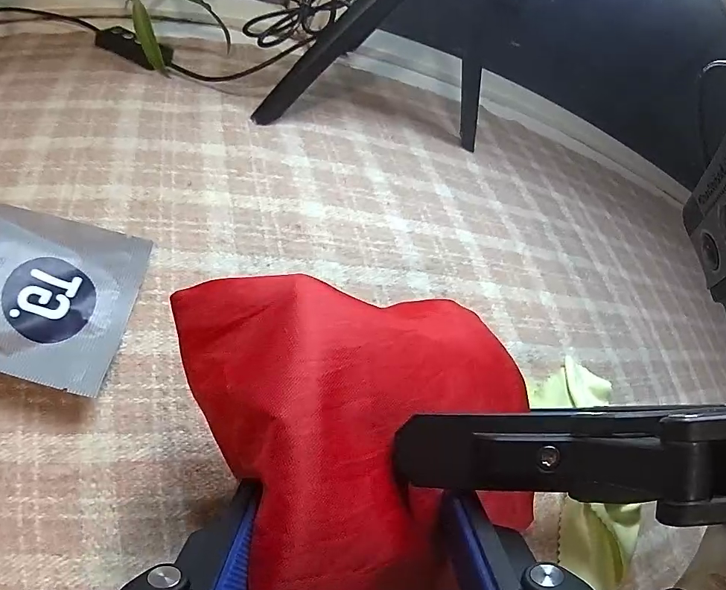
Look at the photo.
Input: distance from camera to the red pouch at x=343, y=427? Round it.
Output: I'd say 10 cm.
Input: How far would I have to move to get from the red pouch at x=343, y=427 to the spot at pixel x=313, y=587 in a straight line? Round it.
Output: Estimated: 4 cm.
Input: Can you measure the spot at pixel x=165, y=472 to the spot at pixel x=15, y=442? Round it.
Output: Just about 5 cm.
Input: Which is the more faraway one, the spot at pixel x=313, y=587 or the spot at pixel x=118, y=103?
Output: I'd go with the spot at pixel x=118, y=103.
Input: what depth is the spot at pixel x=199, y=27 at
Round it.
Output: Maybe 32 cm.
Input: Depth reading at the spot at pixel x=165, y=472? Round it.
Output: I'd say 13 cm.
